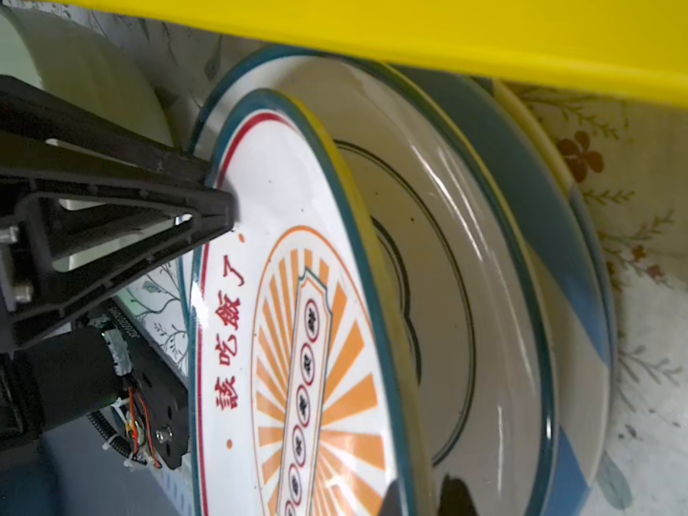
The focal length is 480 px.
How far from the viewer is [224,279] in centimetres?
21.5

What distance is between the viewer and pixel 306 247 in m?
0.153

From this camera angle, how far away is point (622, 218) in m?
0.126

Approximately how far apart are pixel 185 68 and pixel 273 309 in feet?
0.545

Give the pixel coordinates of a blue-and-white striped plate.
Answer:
[565, 497]

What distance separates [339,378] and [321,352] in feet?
0.044

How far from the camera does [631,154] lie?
0.120 metres

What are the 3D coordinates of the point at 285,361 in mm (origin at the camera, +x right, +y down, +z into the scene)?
(-19, 35, 182)

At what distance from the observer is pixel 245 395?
0.215 metres

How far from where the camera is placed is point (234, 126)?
16.6 cm

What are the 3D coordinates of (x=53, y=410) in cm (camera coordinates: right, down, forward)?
(-20.0, 10.0, 38.9)

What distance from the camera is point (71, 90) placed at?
0.246 m

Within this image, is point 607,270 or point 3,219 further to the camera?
point 3,219

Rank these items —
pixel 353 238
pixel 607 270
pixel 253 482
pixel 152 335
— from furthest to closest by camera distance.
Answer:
pixel 152 335
pixel 253 482
pixel 607 270
pixel 353 238

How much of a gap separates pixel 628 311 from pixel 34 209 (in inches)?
7.33

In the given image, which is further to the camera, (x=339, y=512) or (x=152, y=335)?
(x=152, y=335)

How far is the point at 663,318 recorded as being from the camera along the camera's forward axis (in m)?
0.123

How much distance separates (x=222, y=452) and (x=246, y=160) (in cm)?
13.0
